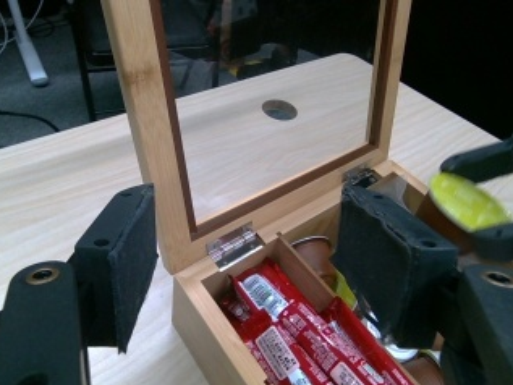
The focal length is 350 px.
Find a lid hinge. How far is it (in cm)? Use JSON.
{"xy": [235, 241], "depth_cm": 23.8}
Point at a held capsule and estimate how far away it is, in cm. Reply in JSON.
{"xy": [466, 201], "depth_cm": 20.6}
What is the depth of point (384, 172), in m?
0.308
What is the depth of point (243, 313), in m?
0.240
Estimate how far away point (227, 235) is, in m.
0.235
